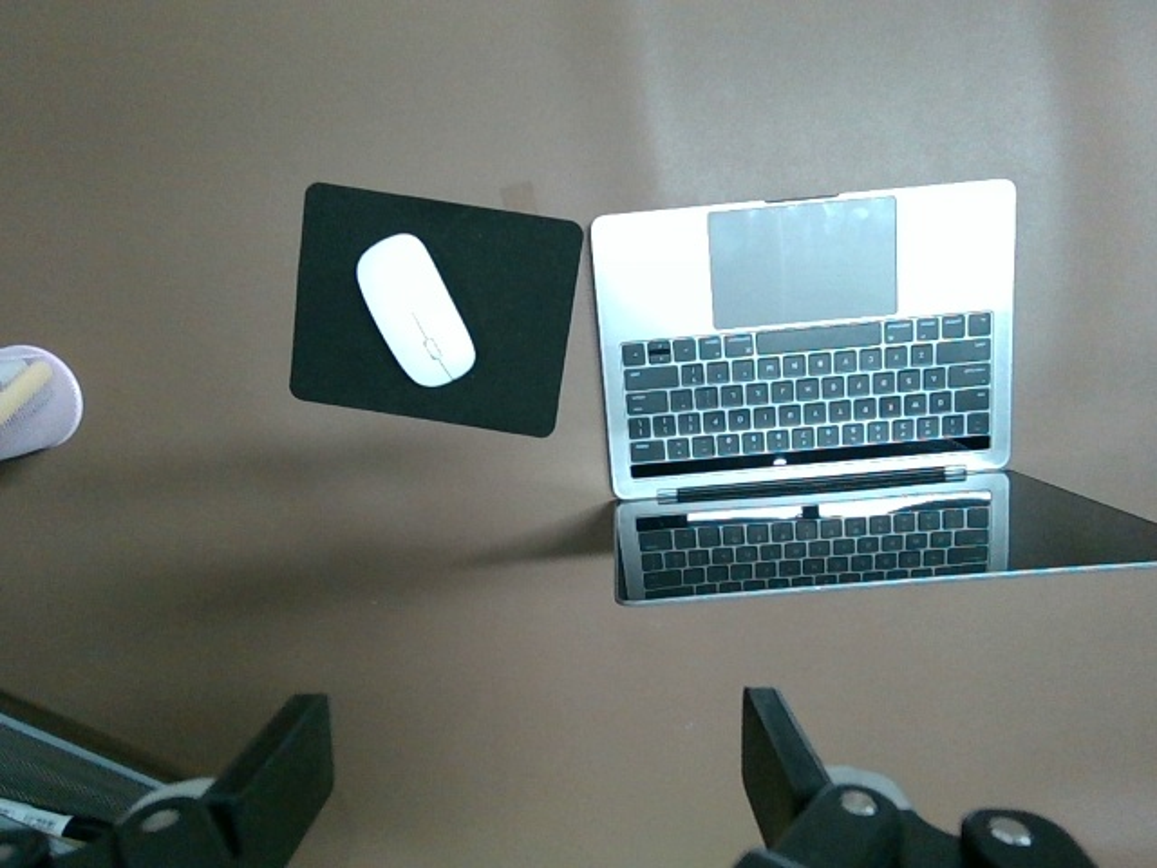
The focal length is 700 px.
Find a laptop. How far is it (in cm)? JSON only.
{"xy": [805, 351], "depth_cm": 51.5}
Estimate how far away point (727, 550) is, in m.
0.406
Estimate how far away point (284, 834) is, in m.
0.127
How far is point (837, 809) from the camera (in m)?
0.102
